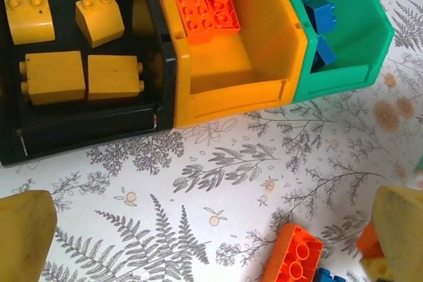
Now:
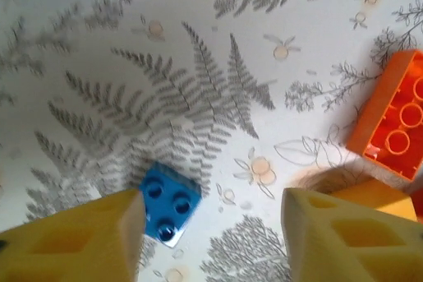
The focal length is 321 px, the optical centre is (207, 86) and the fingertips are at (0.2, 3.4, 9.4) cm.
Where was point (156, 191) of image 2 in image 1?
out of view
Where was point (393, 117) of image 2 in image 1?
[285, 272]
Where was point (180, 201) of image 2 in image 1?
out of view
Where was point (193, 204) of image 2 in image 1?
out of view
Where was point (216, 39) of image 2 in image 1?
[172, 208]
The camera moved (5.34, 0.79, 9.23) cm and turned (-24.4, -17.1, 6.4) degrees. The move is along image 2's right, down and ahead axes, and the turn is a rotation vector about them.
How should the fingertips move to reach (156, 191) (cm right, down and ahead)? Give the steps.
In image 1: out of view, so can't triangulate
Estimated depth ≈ 16.4 cm
Right of the camera = (x − centre x) × depth ÷ focal length = (156 − 207) × 16.4 ÷ 321 = -2.6 cm
Down from the camera = (y − centre y) × depth ÷ focal length = (191 − 86) × 16.4 ÷ 321 = 5.4 cm
Offset = (right, down, depth) − fingertips = (-2.6, 5.4, 16.4) − (0.2, 3.4, 9.4) = (-2.8, 2.0, 7.0) cm
Would the fingertips close on that exact spot? no
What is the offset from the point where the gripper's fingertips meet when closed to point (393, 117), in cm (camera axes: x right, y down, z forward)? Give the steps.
In image 1: (285, 272)
Lens distortion: small
Without the rotation = (285, 272) rotated by (24.4, 17.1, -6.4) degrees = (393, 115)
Parallax in y = 115 − 117 = -2 px, too small to triangulate
Estimated depth ≈ 16.9 cm
Right of the camera = (x − centre x) × depth ÷ focal length = (393 − 207) × 16.9 ÷ 321 = 9.8 cm
Down from the camera = (y − centre y) × depth ÷ focal length = (117 − 86) × 16.9 ÷ 321 = 1.6 cm
Offset = (right, down, depth) − fingertips = (9.8, 1.6, 16.9) − (0.2, 3.4, 9.4) = (9.6, -1.8, 7.5) cm
Would the fingertips close on that exact spot? no
